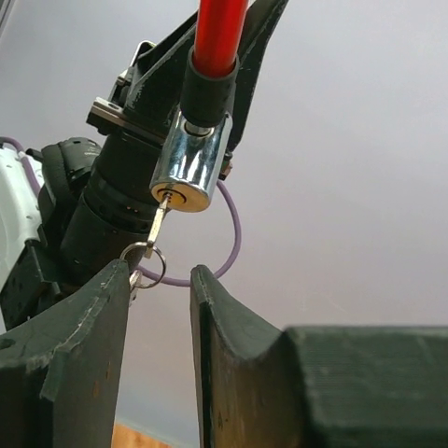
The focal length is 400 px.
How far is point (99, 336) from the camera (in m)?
0.094
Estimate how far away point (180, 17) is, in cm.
60.4
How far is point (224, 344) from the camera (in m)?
0.073
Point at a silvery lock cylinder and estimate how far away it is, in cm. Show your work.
Position in the image: (194, 148)
Opposite edges: (175, 209), (201, 127)
Apparent span = √((201 − 175)² + (209 − 127)²) = 86 px
Actual span ≈ 3.2 cm
Depth = focal length × actual span ÷ apparent span = 400 × 3.2 ÷ 86 = 14.9 cm
